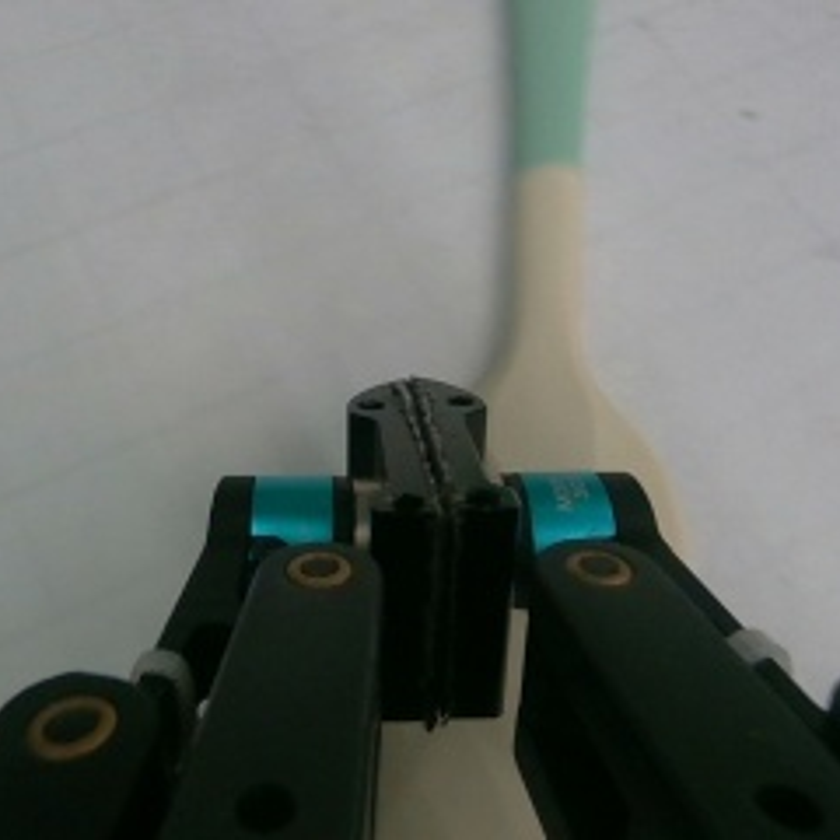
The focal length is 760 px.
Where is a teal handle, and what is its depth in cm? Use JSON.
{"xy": [547, 78], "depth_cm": 14.3}
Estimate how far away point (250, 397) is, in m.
0.12
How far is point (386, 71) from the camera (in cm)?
14.2
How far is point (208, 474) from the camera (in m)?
0.11
